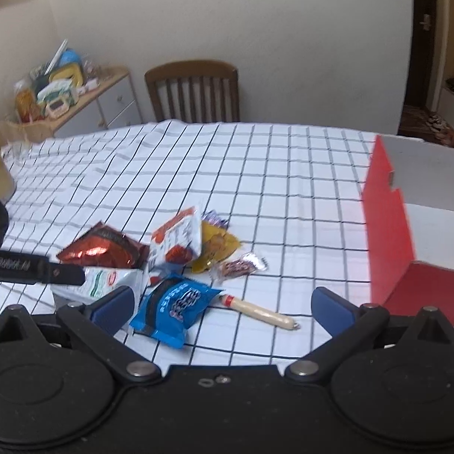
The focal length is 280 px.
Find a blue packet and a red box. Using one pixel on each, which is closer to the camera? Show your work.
Blue packet: at (165, 317), depth: about 23.9 cm
Red box: at (434, 203), depth: about 32.4 cm
Depths: 23.9 < 32.4
Answer: blue packet
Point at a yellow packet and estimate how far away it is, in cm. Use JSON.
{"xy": [220, 243], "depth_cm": 30.8}
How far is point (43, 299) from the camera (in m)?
0.298
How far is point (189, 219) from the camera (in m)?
0.288
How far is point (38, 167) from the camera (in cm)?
55.8
